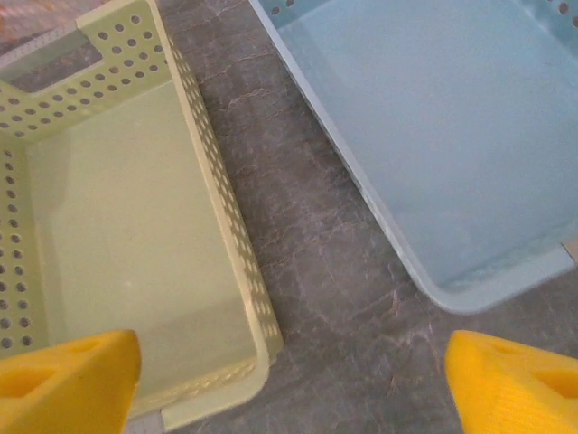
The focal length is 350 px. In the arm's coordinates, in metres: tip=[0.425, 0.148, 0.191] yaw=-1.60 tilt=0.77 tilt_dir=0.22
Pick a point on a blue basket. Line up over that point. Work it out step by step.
Blue basket: at (444, 99)
Spot straight below the gripper: (349, 330)
Offset right in the picture ≈ 0.084 m
Offset up in the picture ≈ 0.174 m
Picture right, in the arm's axes = (cos(yaw), sin(yaw)) = (cos(-1.60), sin(-1.60)) = (-0.029, -1.000)
Picture up, in the arm's axes = (-sin(yaw), cos(yaw)) = (1.000, -0.029)
Move = offset right × picture right + offset up × picture up = 0.084 × (-0.029, -1.000) + 0.174 × (1.000, -0.029) = (0.172, -0.089) m
Goal = tip + move = (0.425, 0.148) + (0.172, -0.089) = (0.597, 0.059) m
Distance to move = √(0.172² + (-0.089)²) = 0.194 m
Lined up to begin with (within 0.02 m)? 0.194 ≥ 0.02, so no
